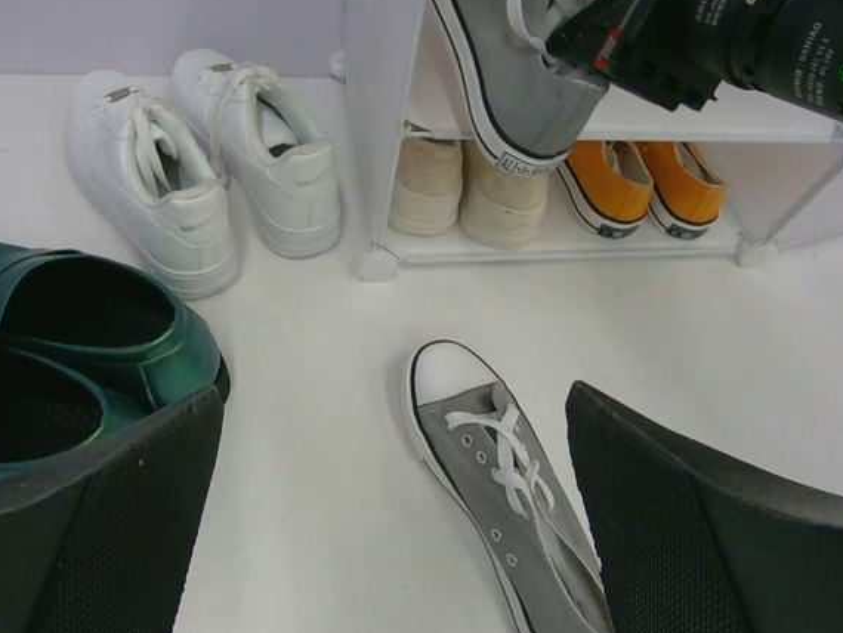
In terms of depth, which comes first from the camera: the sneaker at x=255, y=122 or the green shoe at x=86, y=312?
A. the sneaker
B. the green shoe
B. the green shoe
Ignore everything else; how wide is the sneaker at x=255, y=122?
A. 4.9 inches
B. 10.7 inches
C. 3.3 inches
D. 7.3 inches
C. 3.3 inches
